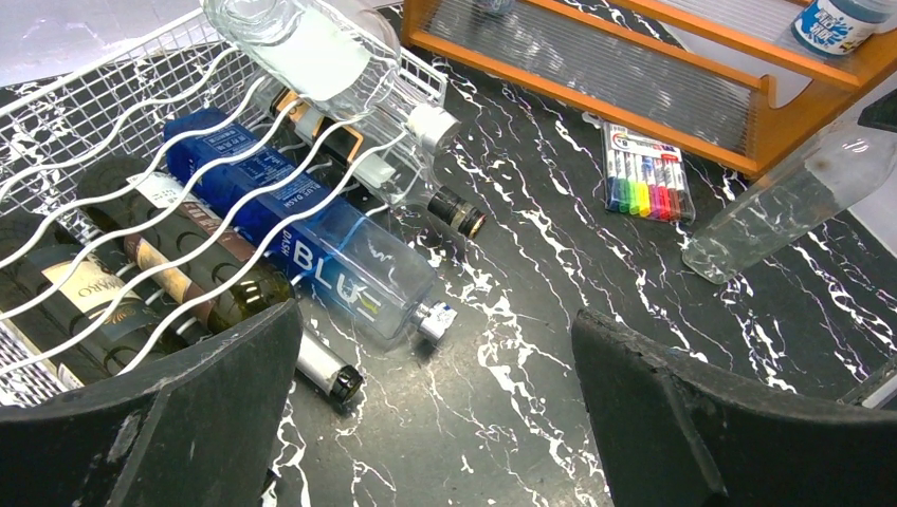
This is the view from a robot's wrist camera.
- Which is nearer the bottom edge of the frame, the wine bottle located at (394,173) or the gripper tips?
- The gripper tips.
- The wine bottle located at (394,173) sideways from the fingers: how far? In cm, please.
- 4.5 centimetres left.
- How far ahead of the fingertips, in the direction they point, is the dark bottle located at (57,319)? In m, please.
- 0.092 metres.
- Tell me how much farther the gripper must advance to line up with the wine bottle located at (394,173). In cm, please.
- 28.2 centimetres.
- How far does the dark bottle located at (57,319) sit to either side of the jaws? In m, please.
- 0.273 metres left.
